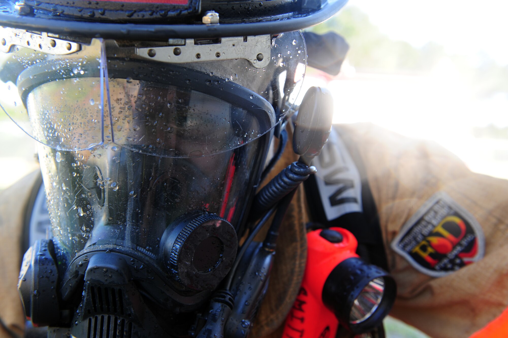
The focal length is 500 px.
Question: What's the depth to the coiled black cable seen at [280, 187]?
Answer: 432 mm

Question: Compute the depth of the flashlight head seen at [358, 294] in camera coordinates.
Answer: 446 mm

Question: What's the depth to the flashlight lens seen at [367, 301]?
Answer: 492 mm

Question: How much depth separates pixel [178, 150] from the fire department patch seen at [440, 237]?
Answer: 176 mm

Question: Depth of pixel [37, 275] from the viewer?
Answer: 401 mm

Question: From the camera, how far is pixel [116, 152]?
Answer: 378 mm

